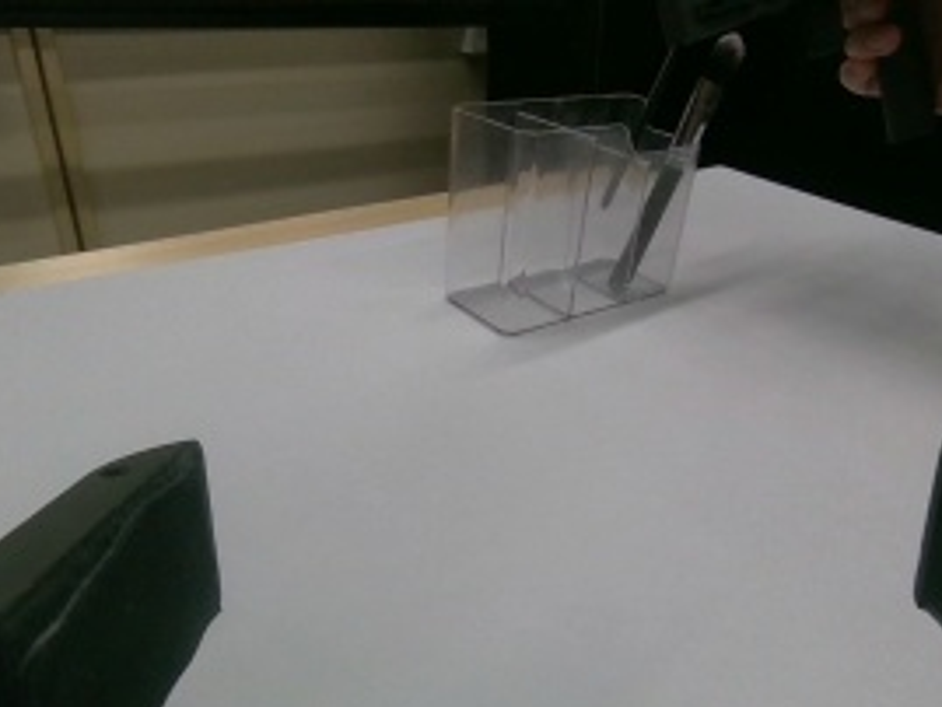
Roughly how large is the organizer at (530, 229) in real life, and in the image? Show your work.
True size ~ 12.0 cm
Edge pixels: (570, 99), (570, 316)
Size in pixels = 316 - 99 = 217 px
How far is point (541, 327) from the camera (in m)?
0.393
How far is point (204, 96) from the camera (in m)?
1.443
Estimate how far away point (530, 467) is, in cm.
29.1
